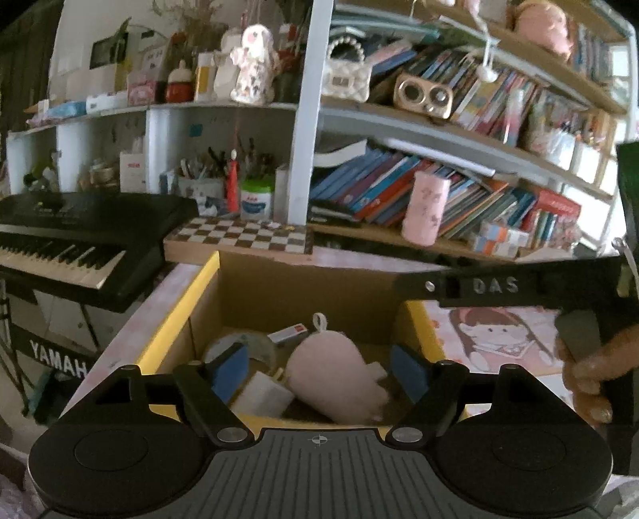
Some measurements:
1. What distance separates the pink plush toy located at [332, 371] from the camera? Tell me briefly.
Estimated at 264 mm.
2. is the black keyboard closer than 310 mm to the camera
No
3. Where along the depth axis is the spot at [211, 399], counting from the camera? Tell me briefly.
Estimated at 73 mm.
4. Looking at this photo, is the spot at [345, 373] farther from the camera than the spot at [368, 279]?
No
